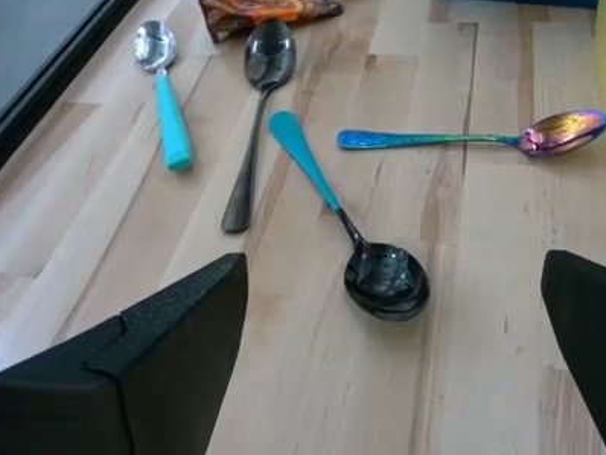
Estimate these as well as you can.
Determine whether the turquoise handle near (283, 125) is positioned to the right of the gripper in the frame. no
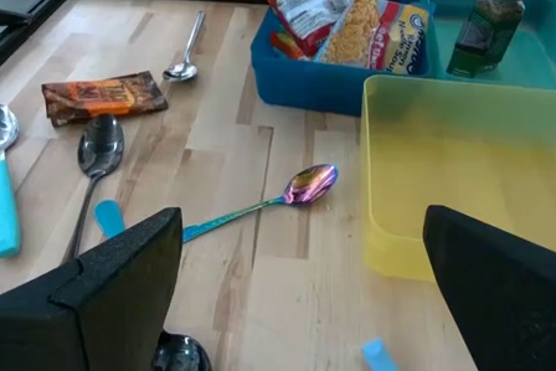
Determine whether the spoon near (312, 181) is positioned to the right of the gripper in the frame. yes
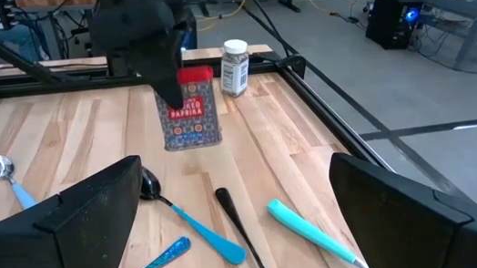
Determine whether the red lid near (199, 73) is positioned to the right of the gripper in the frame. no
